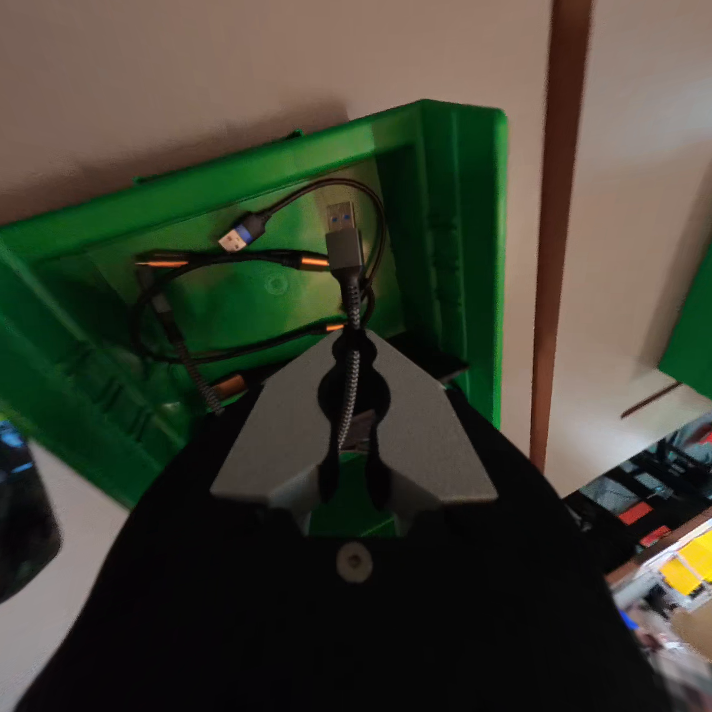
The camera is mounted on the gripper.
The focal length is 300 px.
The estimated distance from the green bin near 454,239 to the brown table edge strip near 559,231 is one hundred eighty-two millimetres.
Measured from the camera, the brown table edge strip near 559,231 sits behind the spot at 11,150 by one hundred thirty-two millimetres.
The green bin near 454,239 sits one hundred sixty-three millimetres from the camera.
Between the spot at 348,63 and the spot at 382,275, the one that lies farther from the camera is the spot at 382,275.
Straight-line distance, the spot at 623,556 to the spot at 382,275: one thousand eight hundred eighty-one millimetres.
